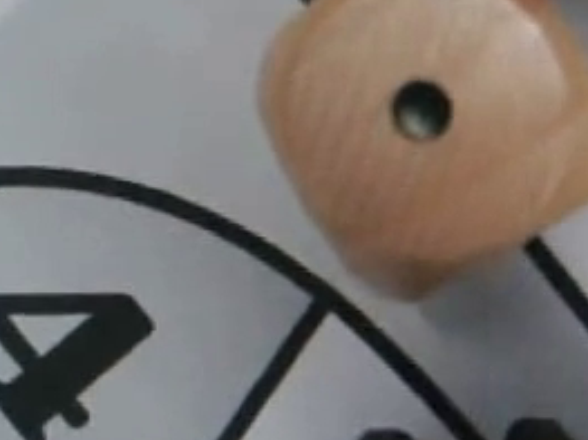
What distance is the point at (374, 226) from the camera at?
Around 100 mm
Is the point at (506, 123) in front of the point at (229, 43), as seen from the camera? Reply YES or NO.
YES
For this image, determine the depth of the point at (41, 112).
Around 139 mm
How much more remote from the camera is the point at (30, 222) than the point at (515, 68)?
Around 45 mm
